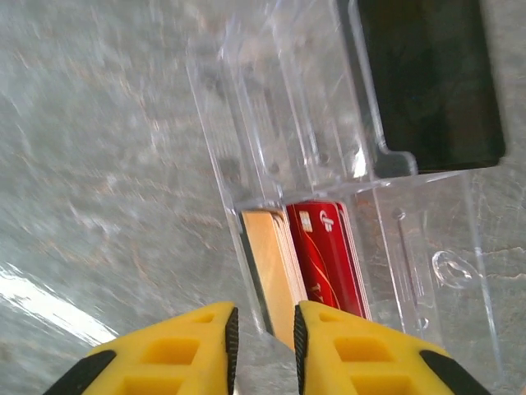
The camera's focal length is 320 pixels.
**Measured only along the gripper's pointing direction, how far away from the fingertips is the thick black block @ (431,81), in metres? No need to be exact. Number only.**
0.06

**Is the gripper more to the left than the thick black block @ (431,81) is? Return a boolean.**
True

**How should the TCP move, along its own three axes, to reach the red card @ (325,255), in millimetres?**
right by 30, then down by 30, then forward by 69

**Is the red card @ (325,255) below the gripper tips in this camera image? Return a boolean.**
False

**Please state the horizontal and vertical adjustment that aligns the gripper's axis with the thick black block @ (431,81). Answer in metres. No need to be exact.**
right by 0.06, then up by 0.06

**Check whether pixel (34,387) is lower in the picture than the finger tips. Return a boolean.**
True

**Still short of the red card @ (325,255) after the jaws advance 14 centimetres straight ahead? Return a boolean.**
False

